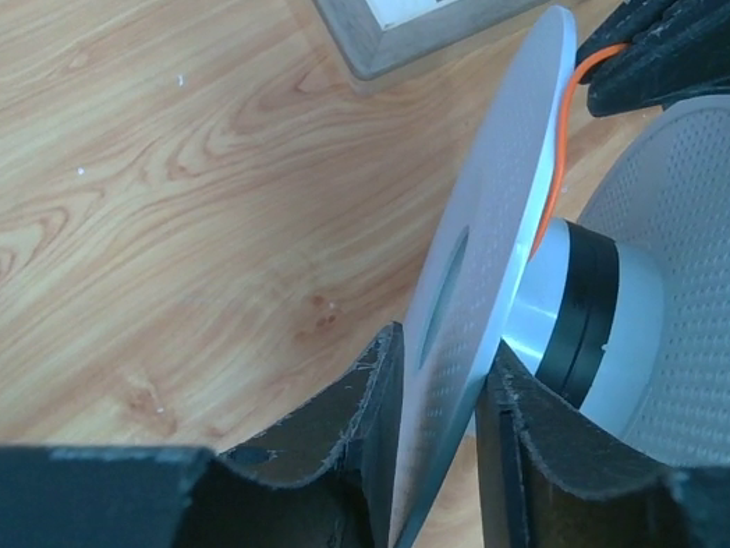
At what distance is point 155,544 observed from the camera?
0.033 metres

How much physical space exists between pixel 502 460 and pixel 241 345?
0.745 ft

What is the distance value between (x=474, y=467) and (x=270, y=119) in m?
0.204

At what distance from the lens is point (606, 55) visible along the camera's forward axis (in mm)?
131

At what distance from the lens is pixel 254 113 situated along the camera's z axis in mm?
313

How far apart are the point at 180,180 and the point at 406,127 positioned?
0.380 feet

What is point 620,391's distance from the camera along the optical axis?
0.492ft

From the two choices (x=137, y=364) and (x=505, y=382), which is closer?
(x=505, y=382)

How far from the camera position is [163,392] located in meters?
0.294

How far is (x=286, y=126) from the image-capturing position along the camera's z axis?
12.35 inches

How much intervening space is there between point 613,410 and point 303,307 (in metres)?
0.181

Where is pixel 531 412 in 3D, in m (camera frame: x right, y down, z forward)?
(0.025, 0.021, 0.090)

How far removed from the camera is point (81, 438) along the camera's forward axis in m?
0.290

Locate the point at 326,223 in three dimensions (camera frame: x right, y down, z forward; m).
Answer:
(-0.018, -0.025, 0.309)

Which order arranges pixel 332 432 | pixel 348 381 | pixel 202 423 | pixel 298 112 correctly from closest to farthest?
pixel 332 432
pixel 348 381
pixel 202 423
pixel 298 112

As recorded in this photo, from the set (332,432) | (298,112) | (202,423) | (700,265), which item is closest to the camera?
(332,432)

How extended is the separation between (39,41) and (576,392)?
0.985 feet

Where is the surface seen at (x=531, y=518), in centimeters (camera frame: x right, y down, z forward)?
(1.8, 2.6, 6.3)

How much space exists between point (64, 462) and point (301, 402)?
266 mm

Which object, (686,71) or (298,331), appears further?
(298,331)

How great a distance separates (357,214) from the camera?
12.22 inches

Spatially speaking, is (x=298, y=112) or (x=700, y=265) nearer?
(x=700, y=265)

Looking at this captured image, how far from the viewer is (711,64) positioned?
12.3cm
